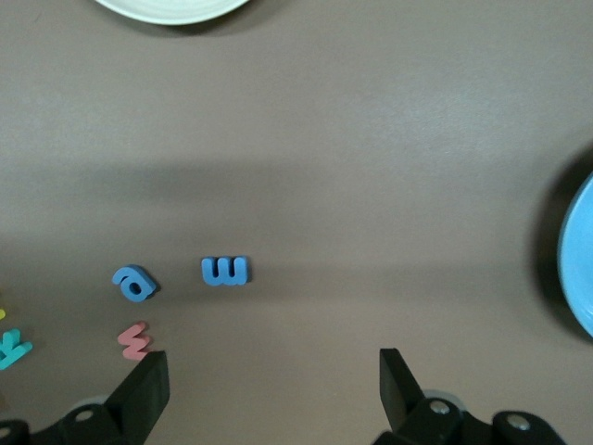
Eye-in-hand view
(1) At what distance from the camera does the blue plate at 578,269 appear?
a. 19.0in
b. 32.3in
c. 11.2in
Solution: c.
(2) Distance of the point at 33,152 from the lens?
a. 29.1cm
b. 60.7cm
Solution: a.
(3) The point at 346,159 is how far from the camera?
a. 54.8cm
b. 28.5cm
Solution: b.
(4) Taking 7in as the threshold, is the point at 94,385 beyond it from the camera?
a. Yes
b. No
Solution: a.
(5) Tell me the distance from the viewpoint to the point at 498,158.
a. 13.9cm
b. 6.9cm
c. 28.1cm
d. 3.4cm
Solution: c.
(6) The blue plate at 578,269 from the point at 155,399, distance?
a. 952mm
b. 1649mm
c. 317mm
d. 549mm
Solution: c.
